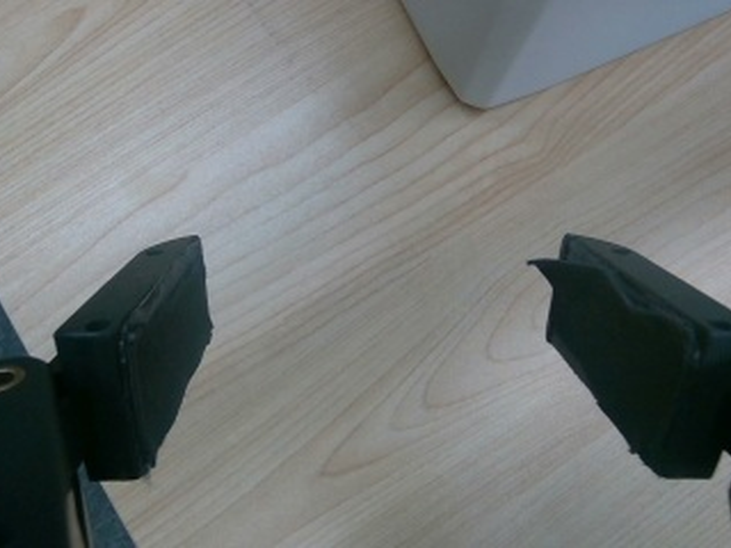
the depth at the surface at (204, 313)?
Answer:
Roughly 10.6 cm.
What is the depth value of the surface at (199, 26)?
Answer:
It's about 21.6 cm away.
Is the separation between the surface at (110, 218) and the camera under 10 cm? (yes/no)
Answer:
No.
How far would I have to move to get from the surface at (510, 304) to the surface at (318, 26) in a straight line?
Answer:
About 14.6 cm, straight-line.
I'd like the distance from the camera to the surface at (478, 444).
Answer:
I'd say 18.8 cm.
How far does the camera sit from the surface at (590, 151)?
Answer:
Its depth is about 21.0 cm.
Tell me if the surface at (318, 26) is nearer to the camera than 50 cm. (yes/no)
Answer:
Yes.
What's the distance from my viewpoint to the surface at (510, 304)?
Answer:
Estimated at 19.8 cm.
